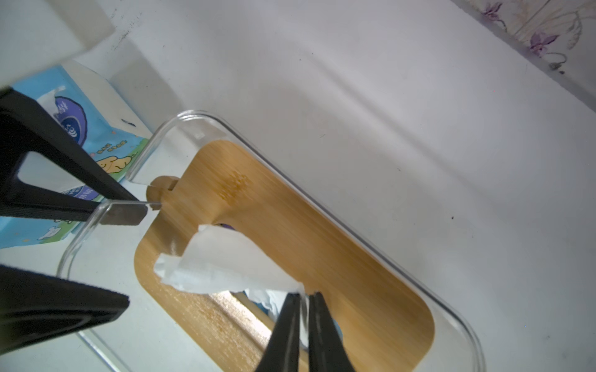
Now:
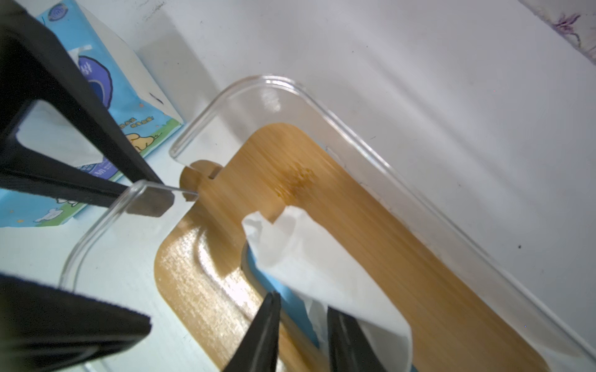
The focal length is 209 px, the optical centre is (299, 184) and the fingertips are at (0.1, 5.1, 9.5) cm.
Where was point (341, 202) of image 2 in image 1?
[269, 198]
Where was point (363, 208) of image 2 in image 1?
[287, 202]
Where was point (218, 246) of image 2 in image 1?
[180, 242]
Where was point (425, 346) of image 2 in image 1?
[335, 298]
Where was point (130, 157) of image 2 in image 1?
[104, 182]
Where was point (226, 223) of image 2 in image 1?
[185, 225]
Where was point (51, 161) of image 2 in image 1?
[45, 191]
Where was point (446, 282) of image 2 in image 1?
[353, 253]
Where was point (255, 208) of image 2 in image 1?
[204, 210]
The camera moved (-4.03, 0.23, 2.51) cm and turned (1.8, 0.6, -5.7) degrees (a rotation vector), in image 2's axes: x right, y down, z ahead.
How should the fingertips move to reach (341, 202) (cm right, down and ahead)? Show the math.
Match in image 1: (269, 198)
Lens distortion: small
Without the rotation = (269, 198) rotated by (-1.8, -0.6, 5.7) degrees = (265, 201)
Disparity in x = 265 − 341 = -76 px
Pixels from centre = 265 − 299 = -34 px
Depth = (focal length × move right − pixels from centre × move ahead) / disparity = (209 × (-4.03) − (-34) × 2.51) / (-76) = (-842.27 − (-85.34)) / (-76) = -756.93 / (-76) = 10.0 cm
Right of the camera = (x − centre x) × depth / focal length = (341 − 299) × 10.0 / 209 = 2.0 cm
Down from the camera = (y − centre y) × depth / focal length = (202 − 184) × 10.0 / 209 = 0.9 cm
Offset = (right, down, depth) − fingertips = (2.0, 0.9, 10.0) − (0.1, 5.1, 9.5) = (1.9, -4.2, 0.5) cm
Would the fingertips close on that exact spot? no
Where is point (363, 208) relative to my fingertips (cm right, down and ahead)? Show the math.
Match in image 1: (287, 202)
Lens distortion: small
Without the rotation = (287, 202) rotated by (-1.8, -0.6, 5.7) degrees = (283, 207)
Disparity in x = 283 − 363 = -80 px
Pixels from centre = 283 − 299 = -16 px
Depth = (focal length × move right − pixels from centre × move ahead) / disparity = (209 × (-4.03) − (-16) × 2.51) / (-80) = (-842.27 − (-40.16)) / (-80) = -802.11 / (-80) = 10.0 cm
Right of the camera = (x − centre x) × depth / focal length = (363 − 299) × 10.0 / 209 = 3.1 cm
Down from the camera = (y − centre y) × depth / focal length = (208 − 184) × 10.0 / 209 = 1.1 cm
Offset = (right, down, depth) − fingertips = (3.1, 1.1, 10.0) − (0.1, 5.1, 9.5) = (3.0, -4.0, 0.5) cm
Would the fingertips close on that exact spot? no
